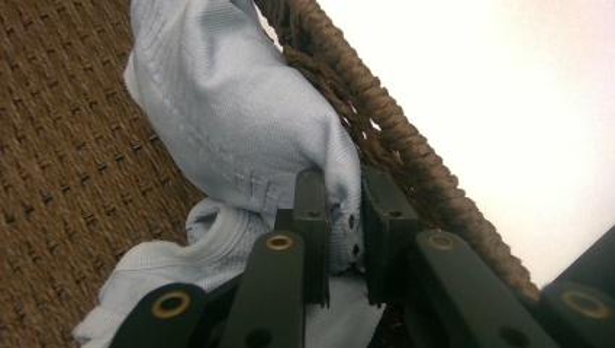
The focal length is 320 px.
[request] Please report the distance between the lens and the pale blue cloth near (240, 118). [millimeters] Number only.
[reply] 98
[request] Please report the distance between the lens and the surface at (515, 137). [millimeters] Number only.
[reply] 226
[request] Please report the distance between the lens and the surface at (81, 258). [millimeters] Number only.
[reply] 184
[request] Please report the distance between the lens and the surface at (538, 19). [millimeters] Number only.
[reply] 255
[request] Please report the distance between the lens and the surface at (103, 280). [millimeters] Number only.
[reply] 181
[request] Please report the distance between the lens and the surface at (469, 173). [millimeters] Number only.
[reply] 216
